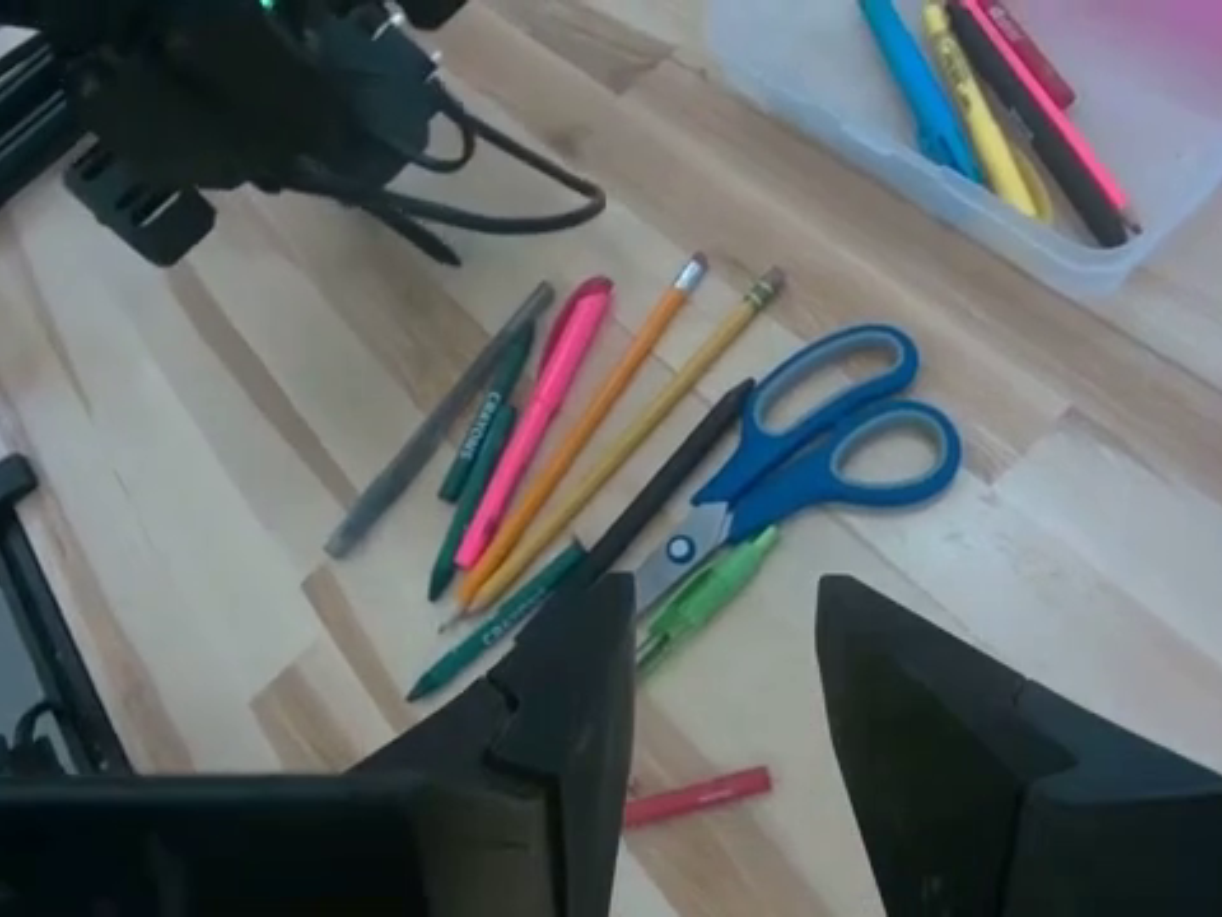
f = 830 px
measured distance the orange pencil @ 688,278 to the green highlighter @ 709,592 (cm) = 14
